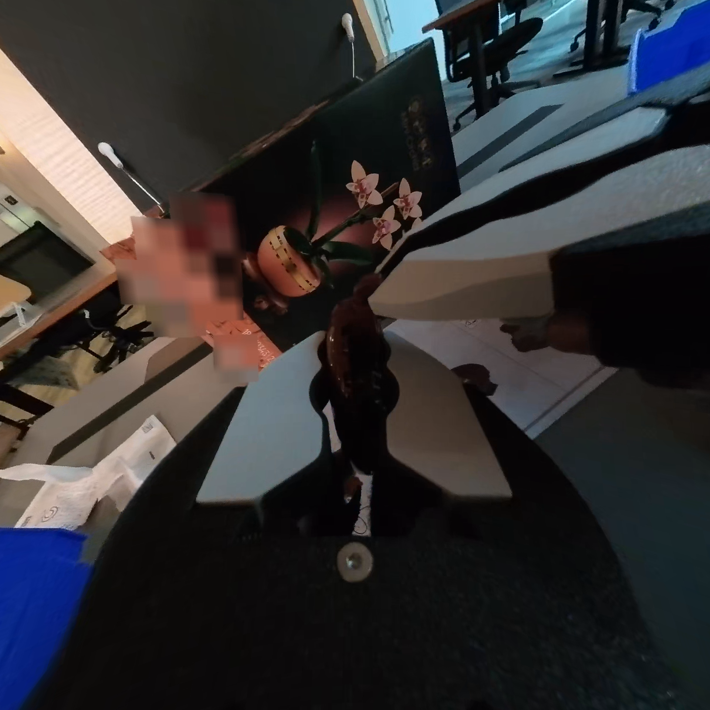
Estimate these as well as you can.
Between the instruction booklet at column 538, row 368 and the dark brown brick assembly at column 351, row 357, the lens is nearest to the dark brown brick assembly.
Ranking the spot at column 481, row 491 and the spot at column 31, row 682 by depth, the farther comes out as the spot at column 31, row 682.
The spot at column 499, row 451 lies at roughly 7.3 cm from the camera.
